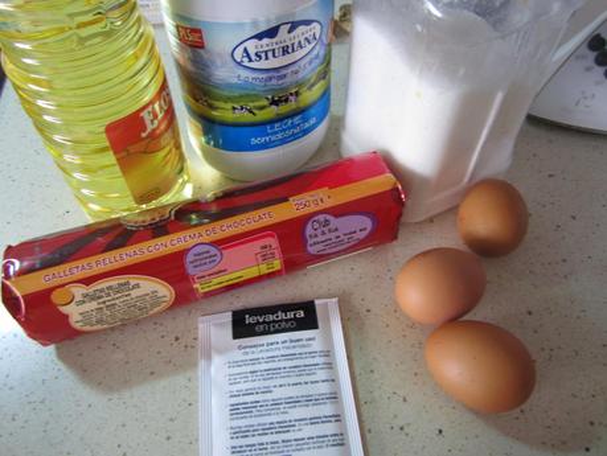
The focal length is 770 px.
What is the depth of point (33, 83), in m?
0.387
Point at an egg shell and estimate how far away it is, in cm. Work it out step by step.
Position in the image: (480, 365)
Endpoints: (429, 339), (530, 391)
Apparent span = sqrt((530 - 429)^2 + (391 - 339)^2) = 114 px
True span ≈ 5.5 cm
Distance = focal length * true span / apparent span = 770 * 5.5 / 114 = 37.1 cm
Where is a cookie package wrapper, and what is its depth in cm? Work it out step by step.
Position in the image: (196, 247)
Endpoints: (5, 303), (398, 192)
Apparent span = sqrt((398 - 5)^2 + (303 - 192)^2) = 408 px
True span ≈ 21.5 cm
Distance = focal length * true span / apparent span = 770 * 21.5 / 408 = 40.6 cm
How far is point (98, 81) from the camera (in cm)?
39.0
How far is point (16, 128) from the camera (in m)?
0.513
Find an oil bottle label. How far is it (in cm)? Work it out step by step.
Position in the image: (148, 148)
Endpoints: (144, 204), (164, 81)
Apparent span = sqrt((164 - 144)^2 + (204 - 81)^2) = 125 px
True span ≈ 6.7 cm
Distance = focal length * true span / apparent span = 770 * 6.7 / 125 = 41.3 cm
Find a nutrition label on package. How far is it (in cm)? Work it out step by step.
Position in the image: (113, 302)
Endpoints: (57, 307), (173, 294)
Apparent span = sqrt((173 - 57)^2 + (307 - 294)^2) = 117 px
True span ≈ 6.1 cm
Distance = focal length * true span / apparent span = 770 * 6.1 / 117 = 40.1 cm
